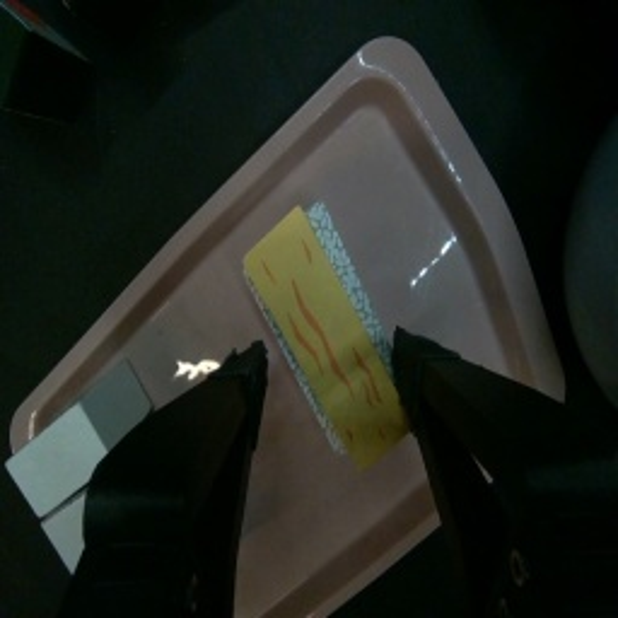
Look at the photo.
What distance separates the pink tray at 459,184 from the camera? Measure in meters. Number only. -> 0.154
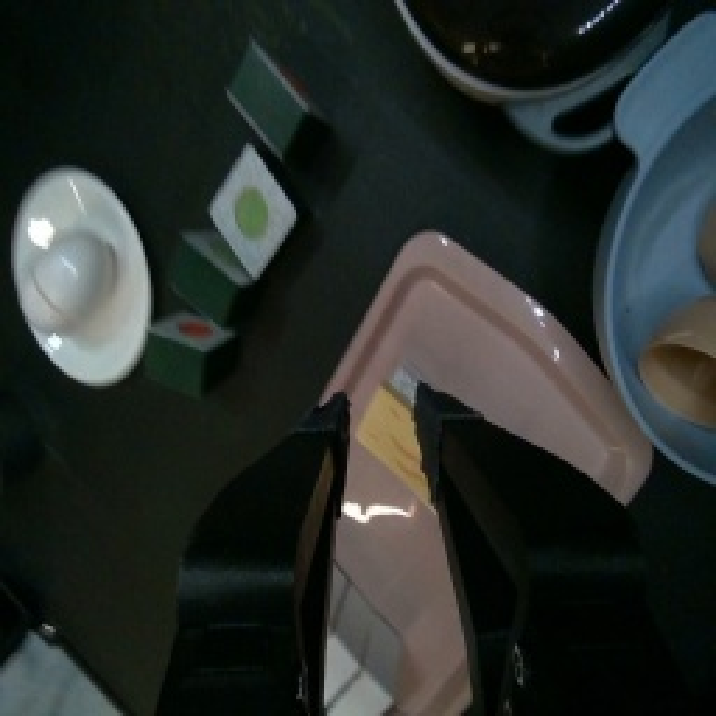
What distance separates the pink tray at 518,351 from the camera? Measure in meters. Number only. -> 0.223
